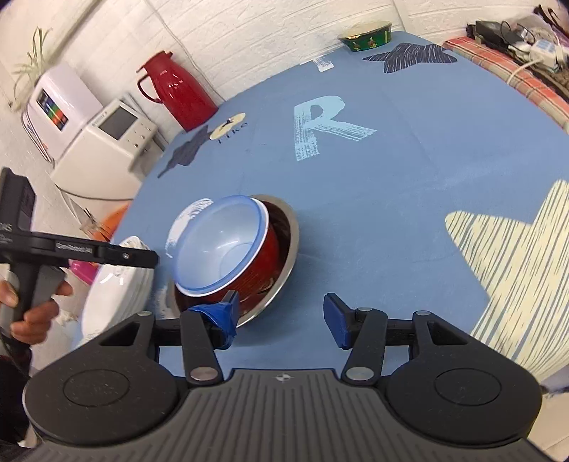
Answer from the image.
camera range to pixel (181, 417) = 40 millimetres
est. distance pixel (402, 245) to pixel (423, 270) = 31 millimetres
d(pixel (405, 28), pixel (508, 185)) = 759 millimetres
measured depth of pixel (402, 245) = 205 millimetres
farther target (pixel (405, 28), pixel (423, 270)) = pixel (405, 28)
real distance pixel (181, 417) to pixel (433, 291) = 183 millimetres
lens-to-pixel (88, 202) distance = 889 millimetres
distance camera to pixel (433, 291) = 169 millimetres
